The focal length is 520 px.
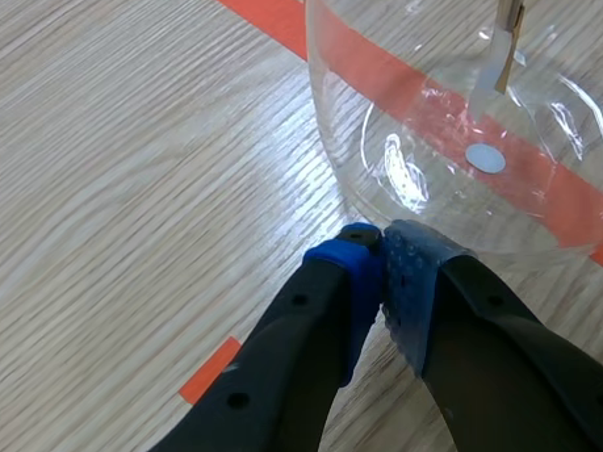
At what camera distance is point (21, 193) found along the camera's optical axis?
0.181 meters

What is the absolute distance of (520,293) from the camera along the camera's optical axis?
0.133m

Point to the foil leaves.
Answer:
(502, 42)

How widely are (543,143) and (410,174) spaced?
4.1cm

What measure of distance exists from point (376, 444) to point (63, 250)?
112 millimetres

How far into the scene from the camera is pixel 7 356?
6.06 inches

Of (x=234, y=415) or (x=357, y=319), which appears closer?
(x=234, y=415)

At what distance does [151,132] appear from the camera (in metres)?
0.184

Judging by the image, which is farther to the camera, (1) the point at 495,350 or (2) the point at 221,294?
(2) the point at 221,294

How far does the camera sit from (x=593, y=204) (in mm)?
140

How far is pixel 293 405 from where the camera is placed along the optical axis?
7.1 centimetres

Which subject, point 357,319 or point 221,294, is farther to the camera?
point 221,294

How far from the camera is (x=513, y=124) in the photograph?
0.155m

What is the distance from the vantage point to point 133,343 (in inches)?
5.85

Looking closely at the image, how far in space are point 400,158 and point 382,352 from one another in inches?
2.37

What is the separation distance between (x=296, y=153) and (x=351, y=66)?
1.54 inches

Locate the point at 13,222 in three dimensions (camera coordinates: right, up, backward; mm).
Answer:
(-94, 1, -176)

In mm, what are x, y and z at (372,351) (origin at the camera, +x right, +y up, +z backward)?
(19, -33, -134)
